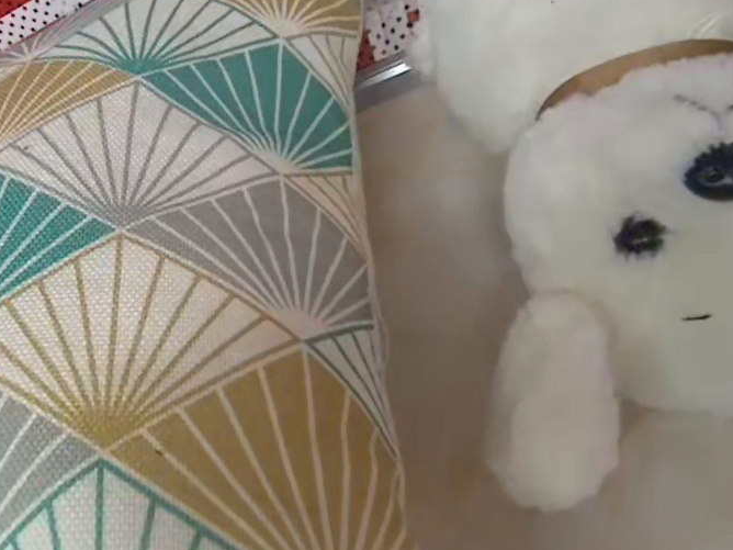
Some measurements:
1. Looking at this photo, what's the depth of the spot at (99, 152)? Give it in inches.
Roughly 10.2in.
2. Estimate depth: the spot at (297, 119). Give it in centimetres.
Roughly 27.8cm.
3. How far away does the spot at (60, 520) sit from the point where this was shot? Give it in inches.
Roughly 7.6in.
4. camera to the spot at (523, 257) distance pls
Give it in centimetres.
Roughly 30.7cm.
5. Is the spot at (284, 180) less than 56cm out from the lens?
Yep.
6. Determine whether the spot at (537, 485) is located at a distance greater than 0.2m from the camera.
Yep.
